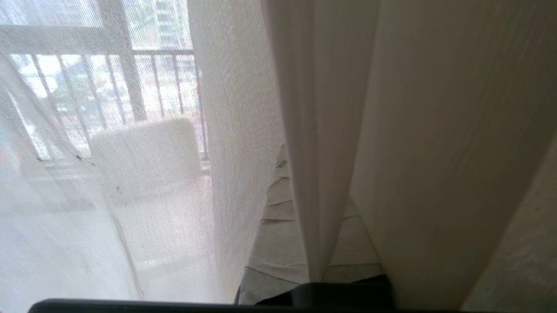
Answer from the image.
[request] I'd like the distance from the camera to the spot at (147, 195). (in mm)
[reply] About 1601 mm from the camera.
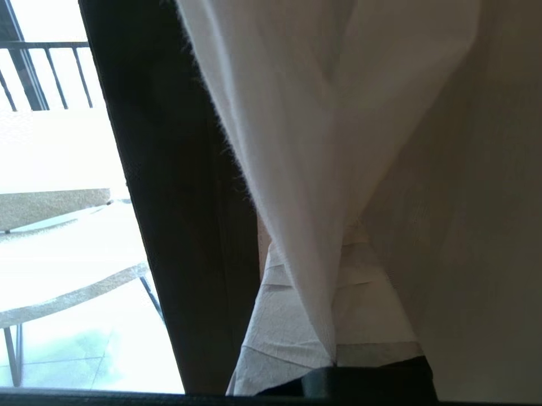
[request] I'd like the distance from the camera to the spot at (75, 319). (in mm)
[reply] About 1757 mm from the camera.
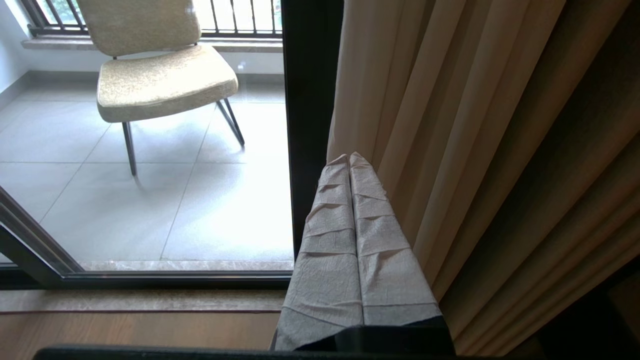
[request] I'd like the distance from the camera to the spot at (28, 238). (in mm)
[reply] About 1045 mm from the camera.
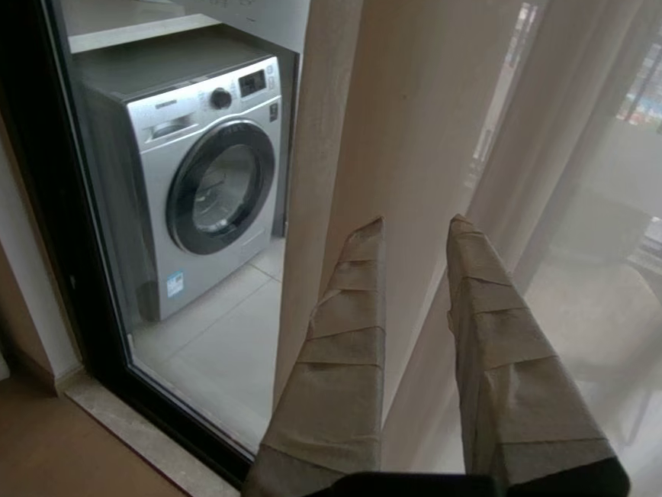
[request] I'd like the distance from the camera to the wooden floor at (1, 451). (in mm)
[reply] About 1398 mm from the camera.
